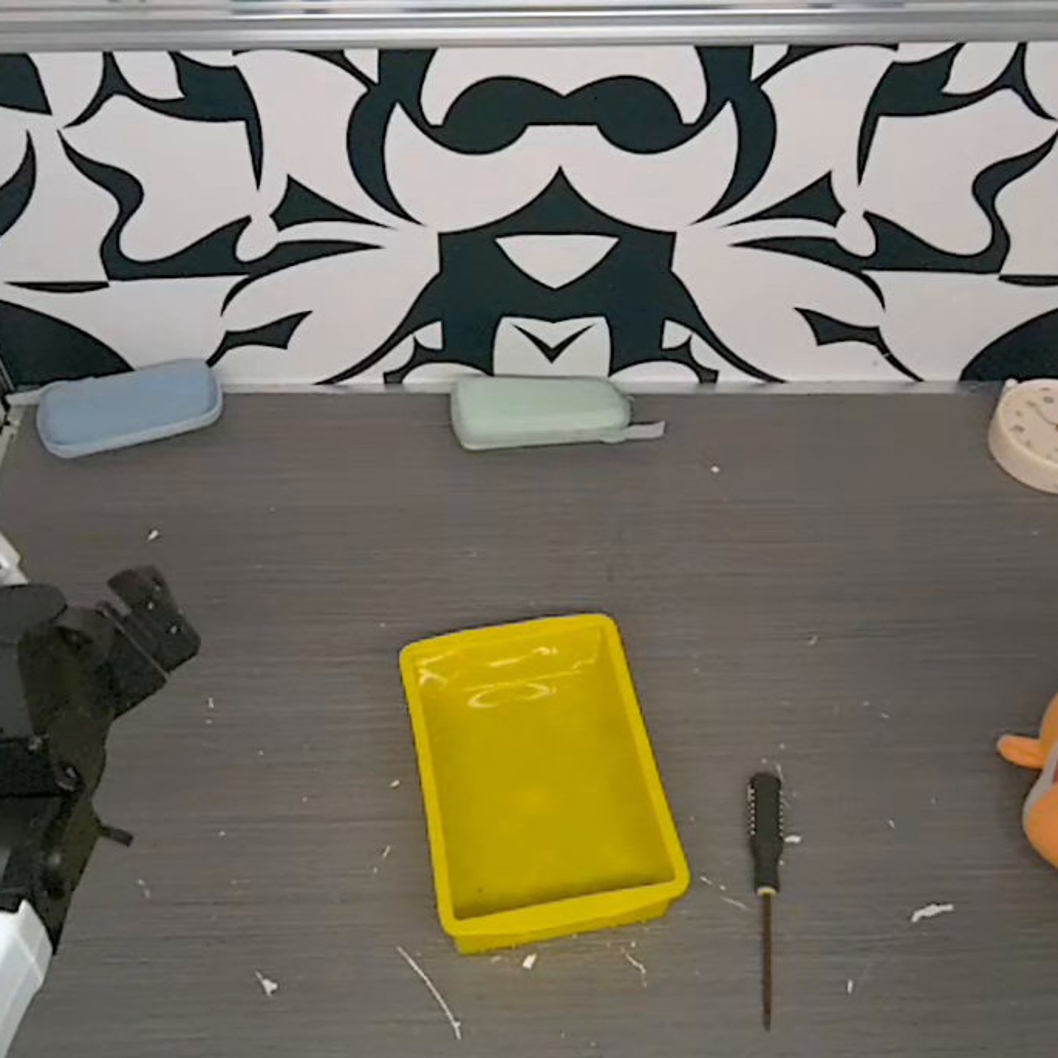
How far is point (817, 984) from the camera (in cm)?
85.2
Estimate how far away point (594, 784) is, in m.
0.962
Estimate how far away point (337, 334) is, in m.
1.231
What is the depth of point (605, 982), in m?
0.856
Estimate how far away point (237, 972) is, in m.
0.860
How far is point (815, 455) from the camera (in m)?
1.201
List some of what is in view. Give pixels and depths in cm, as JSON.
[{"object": "black handled screwdriver", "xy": [763, 803], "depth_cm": 92.3}, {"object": "green eyeglass case", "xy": [486, 415], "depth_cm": 117.1}, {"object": "pink round clock", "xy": [1055, 435], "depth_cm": 116.5}, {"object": "yellow plastic bin", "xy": [545, 811], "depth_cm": 93.0}]
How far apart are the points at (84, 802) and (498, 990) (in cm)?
39.6
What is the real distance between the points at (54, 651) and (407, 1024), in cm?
41.6
